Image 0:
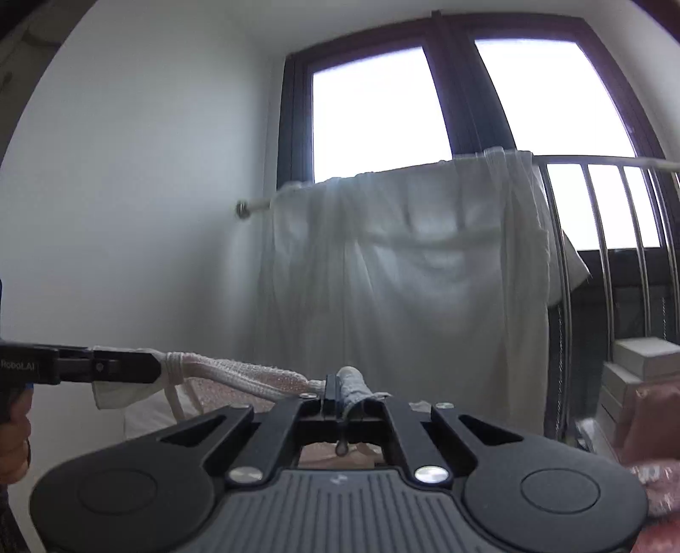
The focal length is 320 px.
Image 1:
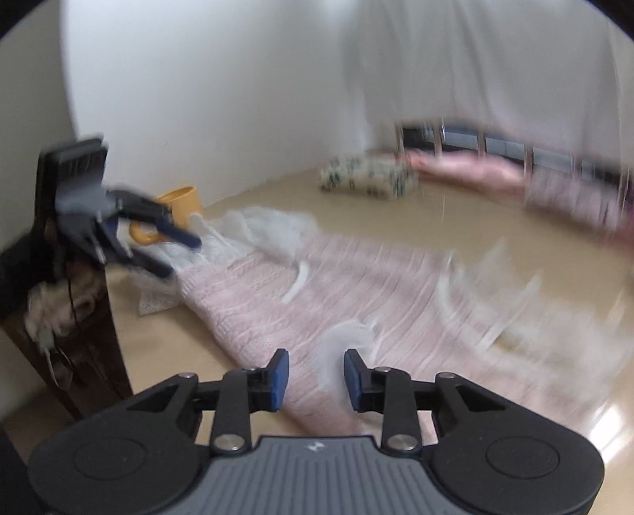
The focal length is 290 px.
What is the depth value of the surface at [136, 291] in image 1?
around 35.8cm
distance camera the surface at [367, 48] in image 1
around 62.8cm
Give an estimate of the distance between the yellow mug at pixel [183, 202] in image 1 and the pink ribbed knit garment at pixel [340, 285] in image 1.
around 32.7cm
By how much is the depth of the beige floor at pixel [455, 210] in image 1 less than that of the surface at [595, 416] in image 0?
12.1cm
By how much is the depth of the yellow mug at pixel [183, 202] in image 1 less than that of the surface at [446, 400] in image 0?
27.1cm
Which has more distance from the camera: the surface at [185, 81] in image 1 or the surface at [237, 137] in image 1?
the surface at [237, 137] in image 1
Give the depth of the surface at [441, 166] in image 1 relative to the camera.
around 64.6cm
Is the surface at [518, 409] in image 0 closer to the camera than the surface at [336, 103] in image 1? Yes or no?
yes
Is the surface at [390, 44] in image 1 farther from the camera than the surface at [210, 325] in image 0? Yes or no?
no
